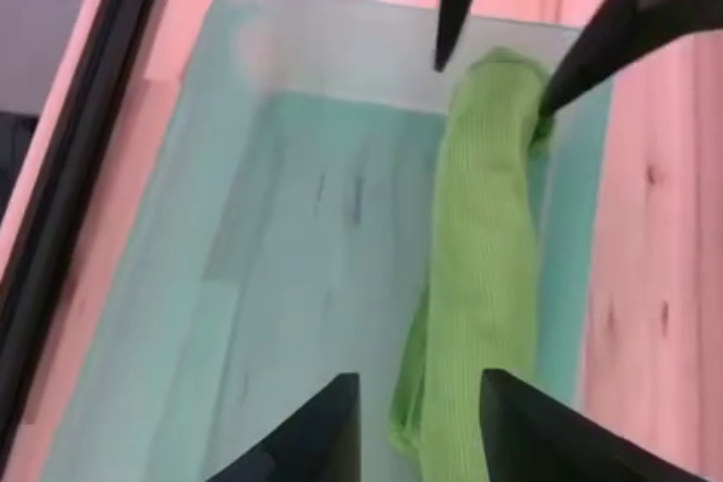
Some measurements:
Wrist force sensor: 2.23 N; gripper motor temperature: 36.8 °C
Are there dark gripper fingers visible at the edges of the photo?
Yes, dark gripper fingers are visible at the top and bottom edges.

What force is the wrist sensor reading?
The wrist force sensor reads 2.23 N.

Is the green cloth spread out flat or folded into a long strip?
The green cloth is folded into a long strip.

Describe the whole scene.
A long, narrow piece of green ribbed cloth lies on a pale teal, see-through surface, with pinkish wood-like boards around it. Dark gripper fingers reach in from the top and bottom of the view. A black bar runs along the left side.

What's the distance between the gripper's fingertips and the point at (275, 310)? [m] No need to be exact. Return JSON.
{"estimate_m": 0.18}

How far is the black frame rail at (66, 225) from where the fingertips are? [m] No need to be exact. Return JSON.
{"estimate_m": 0.26}

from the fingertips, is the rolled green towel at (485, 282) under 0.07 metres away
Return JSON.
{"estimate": false}

